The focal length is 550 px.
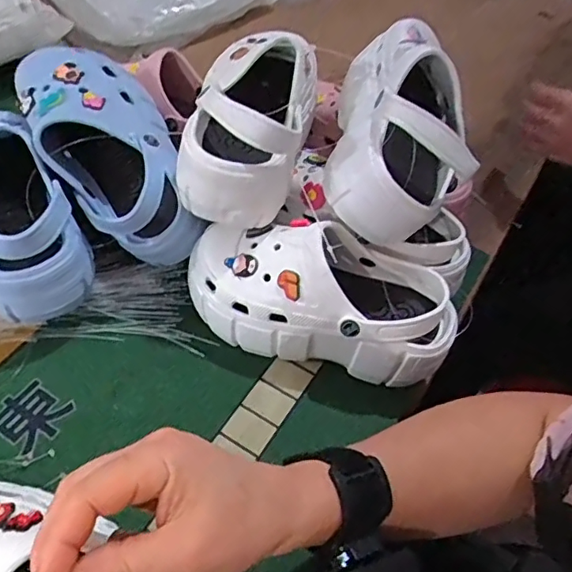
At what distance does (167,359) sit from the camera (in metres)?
0.506

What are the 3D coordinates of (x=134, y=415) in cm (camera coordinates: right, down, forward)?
(-13.0, 11.1, 47.3)

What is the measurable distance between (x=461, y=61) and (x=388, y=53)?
2.543 feet

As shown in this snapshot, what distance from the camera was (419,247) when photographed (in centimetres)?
51.2

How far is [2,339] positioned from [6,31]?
40.6cm

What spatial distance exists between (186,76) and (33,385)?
0.378 m

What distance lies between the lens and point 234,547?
257mm

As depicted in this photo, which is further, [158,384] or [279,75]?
[279,75]

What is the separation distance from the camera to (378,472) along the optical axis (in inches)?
12.27

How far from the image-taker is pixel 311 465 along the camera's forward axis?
0.305 m

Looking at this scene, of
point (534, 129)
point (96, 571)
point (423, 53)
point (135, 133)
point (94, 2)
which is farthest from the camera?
point (94, 2)

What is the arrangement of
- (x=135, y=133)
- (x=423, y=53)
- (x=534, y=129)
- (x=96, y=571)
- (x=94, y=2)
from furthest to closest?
(x=94, y=2)
(x=534, y=129)
(x=135, y=133)
(x=423, y=53)
(x=96, y=571)

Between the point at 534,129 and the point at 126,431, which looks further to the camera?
the point at 534,129

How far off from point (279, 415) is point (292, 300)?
0.104 metres

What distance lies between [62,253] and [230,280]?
0.146 meters

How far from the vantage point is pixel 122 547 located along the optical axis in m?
0.243

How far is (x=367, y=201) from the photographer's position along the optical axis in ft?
1.451

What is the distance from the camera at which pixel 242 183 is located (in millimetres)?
440

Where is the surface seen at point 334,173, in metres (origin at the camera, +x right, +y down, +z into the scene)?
(0.041, -0.095, 0.468)

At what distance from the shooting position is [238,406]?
1.596 ft

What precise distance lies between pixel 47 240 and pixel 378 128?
29.1 cm

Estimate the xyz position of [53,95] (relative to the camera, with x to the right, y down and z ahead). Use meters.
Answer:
(-0.220, -0.180, 0.522)

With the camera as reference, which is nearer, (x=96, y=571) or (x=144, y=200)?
(x=96, y=571)
